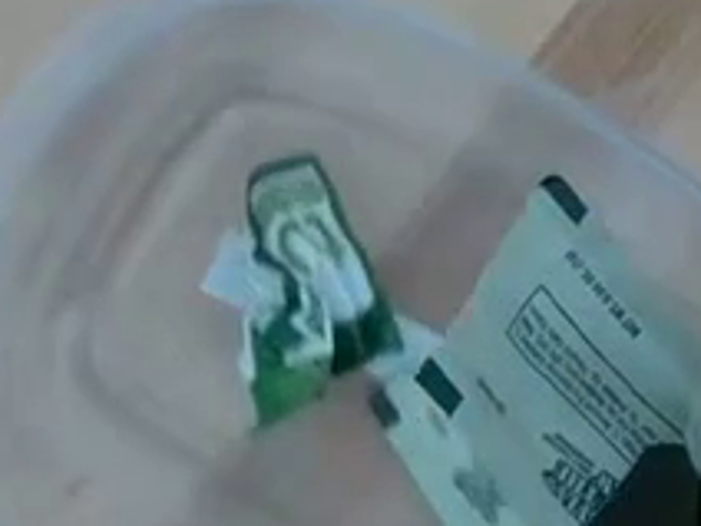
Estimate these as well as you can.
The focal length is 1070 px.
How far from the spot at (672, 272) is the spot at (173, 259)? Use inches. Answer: 3.7 inches
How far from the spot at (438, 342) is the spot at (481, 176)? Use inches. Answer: 1.3 inches
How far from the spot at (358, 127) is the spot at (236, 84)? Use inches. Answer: 0.9 inches
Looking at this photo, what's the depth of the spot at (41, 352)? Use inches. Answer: 8.0 inches
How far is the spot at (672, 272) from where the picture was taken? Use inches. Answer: 8.2 inches
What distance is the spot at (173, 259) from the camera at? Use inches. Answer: 7.9 inches
